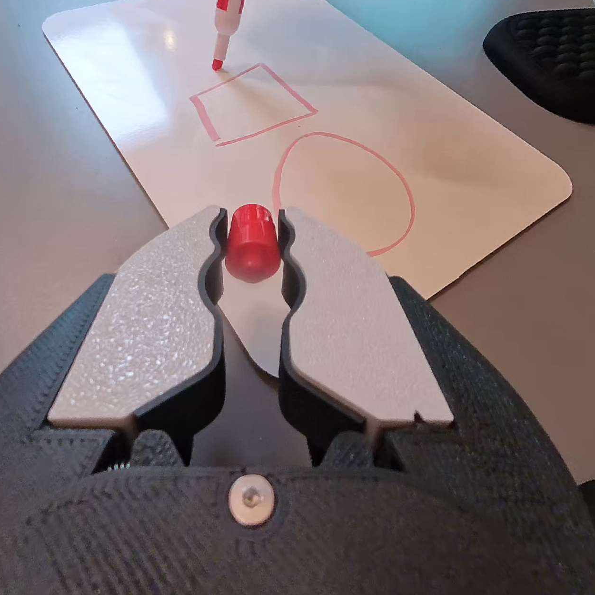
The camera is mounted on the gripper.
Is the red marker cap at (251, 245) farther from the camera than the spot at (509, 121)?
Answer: Nope.
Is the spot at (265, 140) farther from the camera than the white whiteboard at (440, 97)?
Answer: Nope.
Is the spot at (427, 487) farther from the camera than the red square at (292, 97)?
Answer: Nope.
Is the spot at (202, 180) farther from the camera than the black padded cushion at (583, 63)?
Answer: Nope.
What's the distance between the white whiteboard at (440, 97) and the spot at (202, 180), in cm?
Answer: The distance is about 18.6 centimetres.
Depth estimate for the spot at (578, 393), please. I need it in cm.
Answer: The camera is 18.7 centimetres from the spot at (578, 393).
